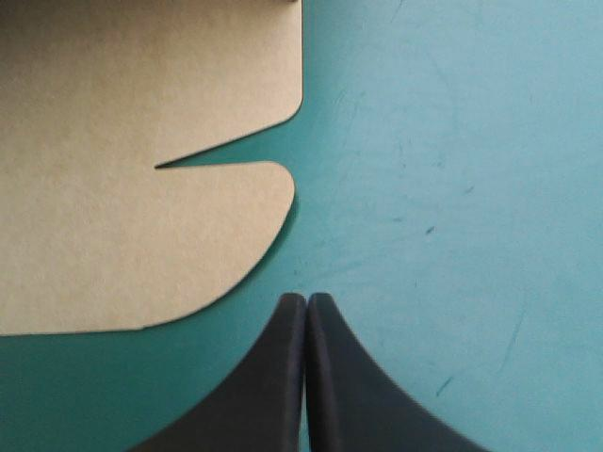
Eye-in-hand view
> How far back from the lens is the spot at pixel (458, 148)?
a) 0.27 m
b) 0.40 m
a) 0.27 m
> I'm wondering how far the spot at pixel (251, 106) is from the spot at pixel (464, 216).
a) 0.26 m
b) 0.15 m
b) 0.15 m
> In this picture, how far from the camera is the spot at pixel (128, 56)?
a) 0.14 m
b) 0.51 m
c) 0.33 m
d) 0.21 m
c) 0.33 m
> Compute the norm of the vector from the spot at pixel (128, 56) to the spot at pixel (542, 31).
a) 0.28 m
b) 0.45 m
a) 0.28 m
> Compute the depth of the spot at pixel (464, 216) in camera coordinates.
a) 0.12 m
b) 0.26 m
b) 0.26 m
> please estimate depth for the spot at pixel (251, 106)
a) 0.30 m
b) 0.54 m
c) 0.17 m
a) 0.30 m
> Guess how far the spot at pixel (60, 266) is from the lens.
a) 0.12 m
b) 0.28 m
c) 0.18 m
b) 0.28 m
